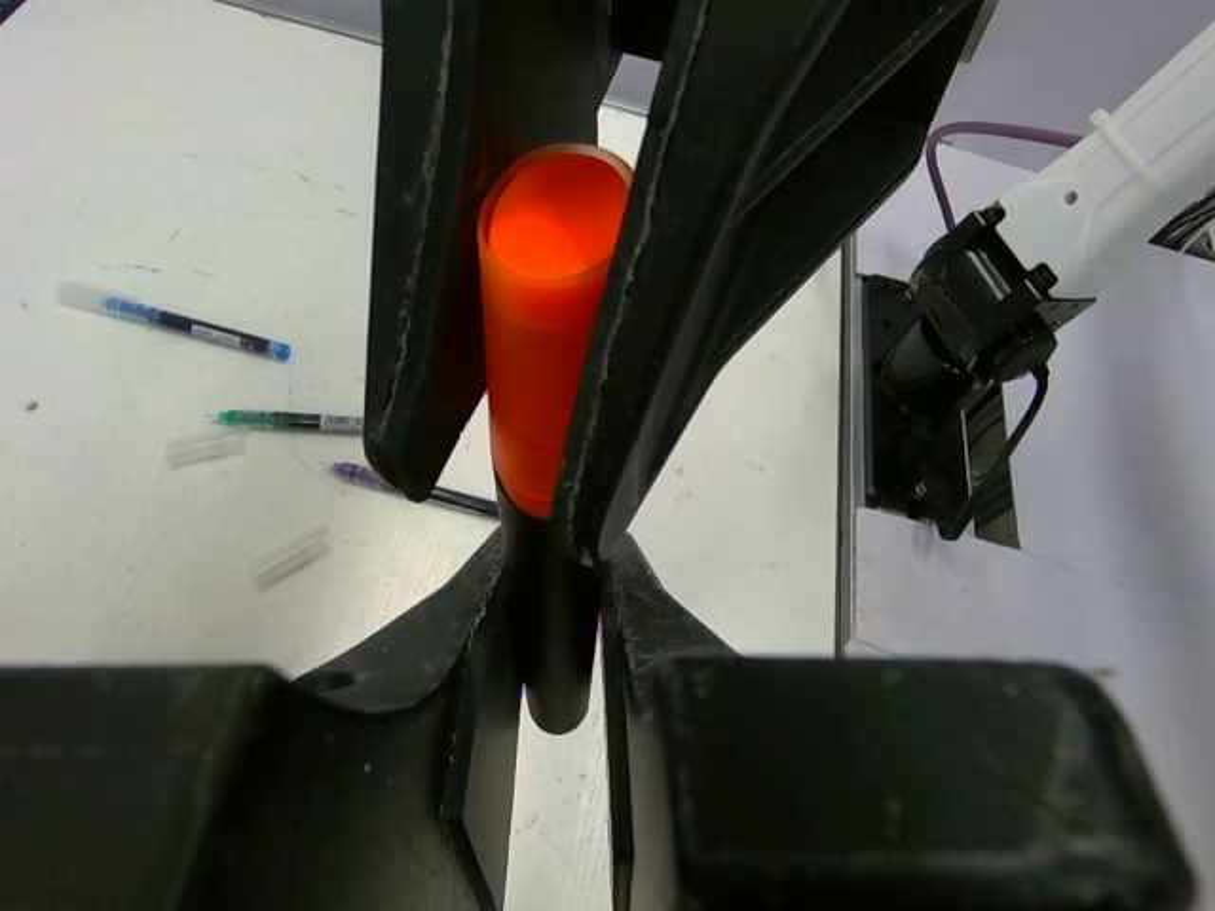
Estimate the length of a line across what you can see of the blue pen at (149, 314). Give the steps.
Actual span ≈ 14.6 cm
Edge pixels: (60, 291), (289, 351)
Span in pixels = √((289 - 60)² + (351 - 291)²) = 237 px
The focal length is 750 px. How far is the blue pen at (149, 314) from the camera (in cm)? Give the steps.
Depth = focal length × actual span / span in pixels = 750 × 14.6 / 237 = 46.2 cm
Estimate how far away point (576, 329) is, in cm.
7.8
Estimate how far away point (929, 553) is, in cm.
47.8
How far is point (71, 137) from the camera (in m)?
0.510
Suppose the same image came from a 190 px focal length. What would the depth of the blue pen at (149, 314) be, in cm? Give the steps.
Depth = focal length × actual span / span in pixels = 190 × 14.6 / 237 = 11.7 cm
